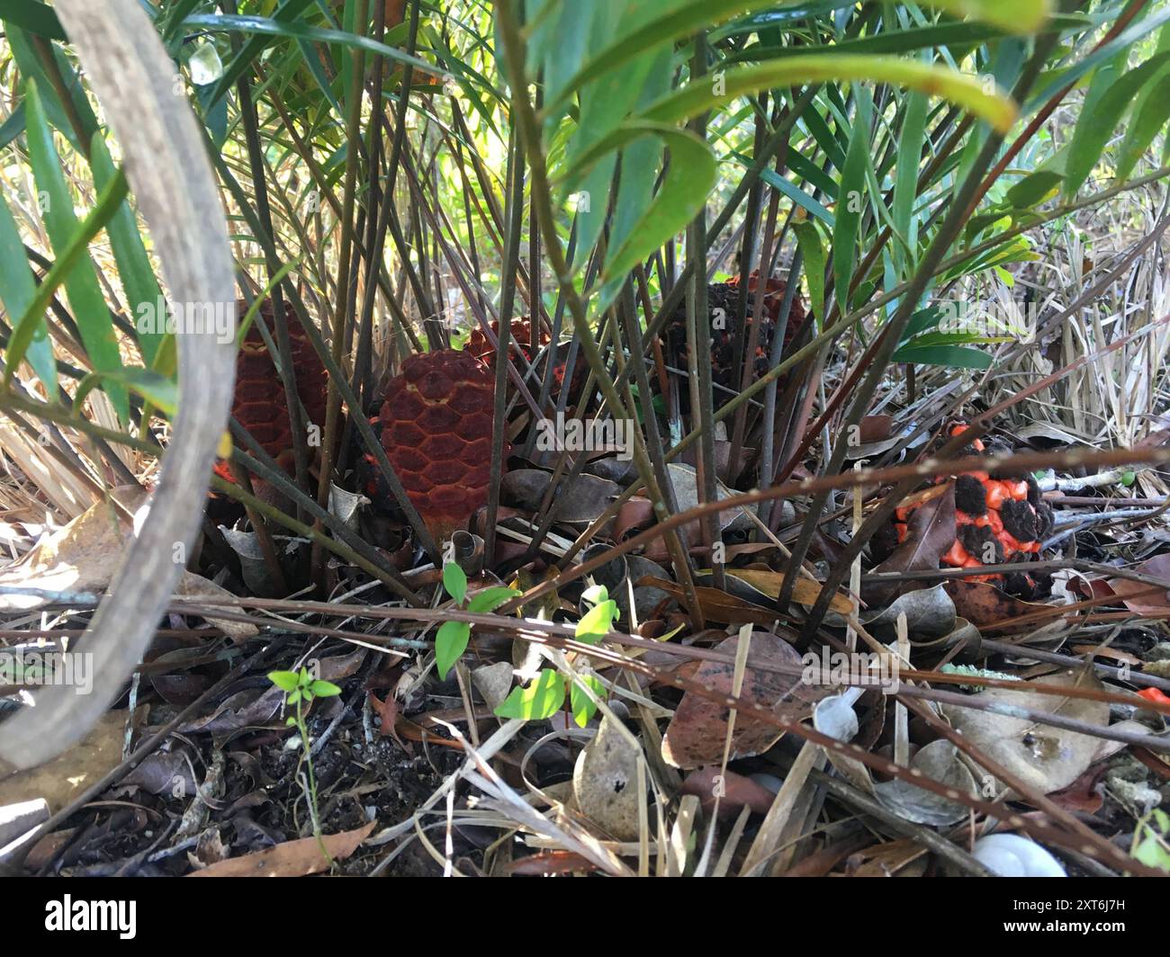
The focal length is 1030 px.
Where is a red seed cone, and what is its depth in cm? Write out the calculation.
Location: (440, 435)
Endpoints: (437, 351), (445, 538)
Apparent size = sqrt((445 - 437)^2 + (538 - 351)^2) = 187 px
Physical size ≈ 10.7 cm
Distance = focal length * physical size / apparent size = 1030 * 10.7 / 187 = 58.9 cm
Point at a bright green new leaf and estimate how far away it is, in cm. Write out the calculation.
Location: (837, 71)
Endpoints: (640, 117), (1005, 96)
Apparent size = sqrt((1005 - 640)^2 + (117 - 96)^2) = 366 px
Physical size ≈ 9.2 cm
Distance = focal length * physical size / apparent size = 1030 * 9.2 / 366 = 25.9 cm
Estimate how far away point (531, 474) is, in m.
0.649
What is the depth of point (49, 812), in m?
0.489
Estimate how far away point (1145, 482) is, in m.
0.767
